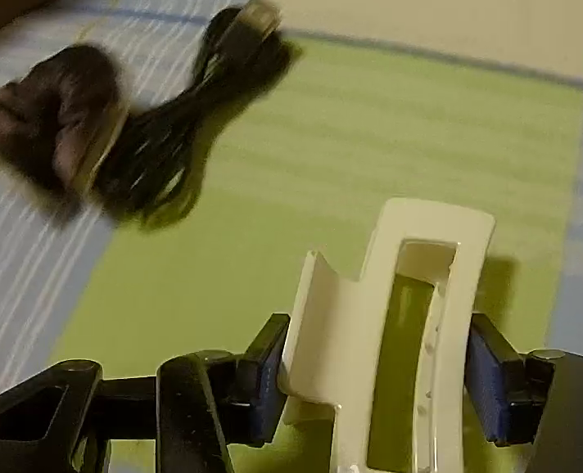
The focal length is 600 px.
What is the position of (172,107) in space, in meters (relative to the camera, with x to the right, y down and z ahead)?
(-0.043, -0.045, 0.212)

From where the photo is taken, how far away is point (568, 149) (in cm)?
19.3

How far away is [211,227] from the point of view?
0.207 meters

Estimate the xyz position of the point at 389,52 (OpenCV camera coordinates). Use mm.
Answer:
(37, -71, 227)

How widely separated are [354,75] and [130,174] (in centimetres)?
9.1

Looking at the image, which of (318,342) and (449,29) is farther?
(449,29)

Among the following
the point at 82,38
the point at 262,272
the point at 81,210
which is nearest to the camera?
the point at 262,272

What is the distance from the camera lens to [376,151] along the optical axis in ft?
0.683

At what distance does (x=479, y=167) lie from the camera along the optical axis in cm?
19.7

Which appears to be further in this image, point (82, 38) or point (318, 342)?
point (82, 38)

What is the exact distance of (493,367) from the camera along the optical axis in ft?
0.335

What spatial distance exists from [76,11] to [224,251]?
16.8cm

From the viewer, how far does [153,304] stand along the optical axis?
0.650 feet

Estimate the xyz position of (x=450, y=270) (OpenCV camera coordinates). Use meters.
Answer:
(0.036, 0.008, 0.134)

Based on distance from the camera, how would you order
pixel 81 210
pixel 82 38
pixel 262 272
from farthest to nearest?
pixel 82 38 > pixel 81 210 > pixel 262 272

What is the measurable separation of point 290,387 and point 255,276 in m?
0.080

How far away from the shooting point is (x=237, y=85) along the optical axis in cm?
22.4

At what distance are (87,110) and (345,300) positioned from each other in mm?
116

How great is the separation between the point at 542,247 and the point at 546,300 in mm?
18

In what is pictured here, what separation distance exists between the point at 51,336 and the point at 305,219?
98 mm

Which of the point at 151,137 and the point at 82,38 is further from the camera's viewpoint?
the point at 82,38

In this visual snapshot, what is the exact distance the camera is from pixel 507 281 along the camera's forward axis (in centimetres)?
17.7

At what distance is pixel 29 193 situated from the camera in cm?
23.1
